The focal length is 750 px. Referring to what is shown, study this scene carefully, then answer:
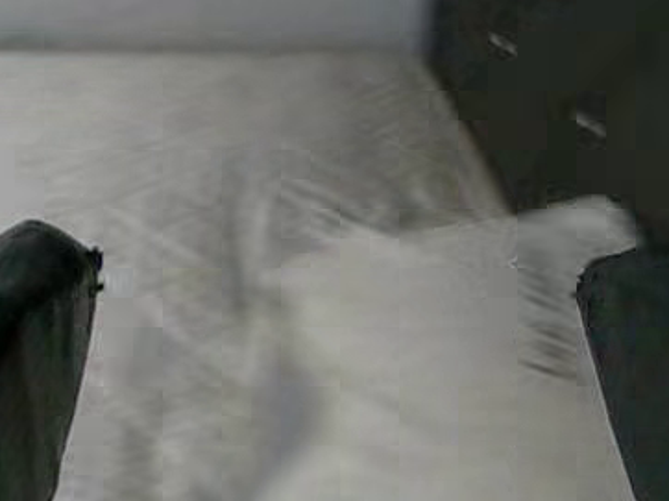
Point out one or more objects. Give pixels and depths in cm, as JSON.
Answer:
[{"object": "white pillow", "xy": [468, 424], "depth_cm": 41.3}]

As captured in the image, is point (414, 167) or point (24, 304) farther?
point (414, 167)

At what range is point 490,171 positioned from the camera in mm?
948

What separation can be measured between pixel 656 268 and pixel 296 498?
1.037 feet

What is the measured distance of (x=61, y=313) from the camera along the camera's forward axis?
85 mm

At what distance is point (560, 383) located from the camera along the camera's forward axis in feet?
1.484

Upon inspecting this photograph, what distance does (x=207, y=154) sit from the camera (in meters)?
0.986

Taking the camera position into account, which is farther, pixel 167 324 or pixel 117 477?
pixel 167 324

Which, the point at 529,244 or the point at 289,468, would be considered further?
the point at 529,244

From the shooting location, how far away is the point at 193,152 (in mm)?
989

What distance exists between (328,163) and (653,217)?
0.468 meters

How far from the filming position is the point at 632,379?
96 mm

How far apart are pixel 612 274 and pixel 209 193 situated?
2.724 feet

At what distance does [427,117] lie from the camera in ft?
3.606

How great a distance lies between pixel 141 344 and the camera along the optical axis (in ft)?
2.243

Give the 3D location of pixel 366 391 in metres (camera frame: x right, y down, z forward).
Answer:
(0.018, 0.080, 0.436)

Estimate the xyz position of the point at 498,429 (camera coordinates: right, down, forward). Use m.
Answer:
(0.086, 0.095, 0.412)

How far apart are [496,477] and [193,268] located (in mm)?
468
